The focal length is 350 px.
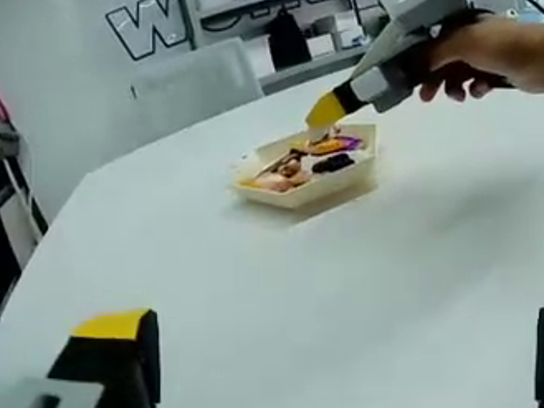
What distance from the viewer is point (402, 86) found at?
0.852 ft

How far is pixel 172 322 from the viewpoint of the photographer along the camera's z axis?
0.975ft

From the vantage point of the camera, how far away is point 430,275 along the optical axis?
9.41 inches

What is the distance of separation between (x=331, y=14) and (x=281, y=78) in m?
0.956

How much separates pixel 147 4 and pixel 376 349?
2869mm

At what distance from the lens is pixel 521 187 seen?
0.901 feet

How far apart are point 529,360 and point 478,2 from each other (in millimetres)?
3139

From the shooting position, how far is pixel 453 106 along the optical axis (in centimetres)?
52.5

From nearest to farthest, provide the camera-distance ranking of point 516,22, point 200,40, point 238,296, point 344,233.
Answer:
1. point 516,22
2. point 238,296
3. point 344,233
4. point 200,40

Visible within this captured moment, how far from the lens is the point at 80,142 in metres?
2.410

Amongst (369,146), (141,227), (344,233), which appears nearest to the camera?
(344,233)

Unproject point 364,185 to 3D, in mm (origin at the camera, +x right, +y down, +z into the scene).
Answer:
(107, -21, 396)

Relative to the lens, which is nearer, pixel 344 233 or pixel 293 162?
pixel 344 233

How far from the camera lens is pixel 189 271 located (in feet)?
1.192

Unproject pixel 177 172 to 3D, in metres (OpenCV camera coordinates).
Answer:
(-0.198, -0.060, 0.708)

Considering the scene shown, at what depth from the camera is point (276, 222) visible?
39.5 cm

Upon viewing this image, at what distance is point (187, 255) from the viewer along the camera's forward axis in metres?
0.398

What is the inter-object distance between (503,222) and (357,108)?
163mm

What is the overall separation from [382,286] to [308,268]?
0.074 meters

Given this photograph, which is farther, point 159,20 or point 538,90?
point 159,20

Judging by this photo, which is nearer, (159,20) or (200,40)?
(200,40)

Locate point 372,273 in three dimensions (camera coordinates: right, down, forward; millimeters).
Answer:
(78, 57, 267)

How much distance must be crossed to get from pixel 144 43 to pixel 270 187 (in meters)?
2.544
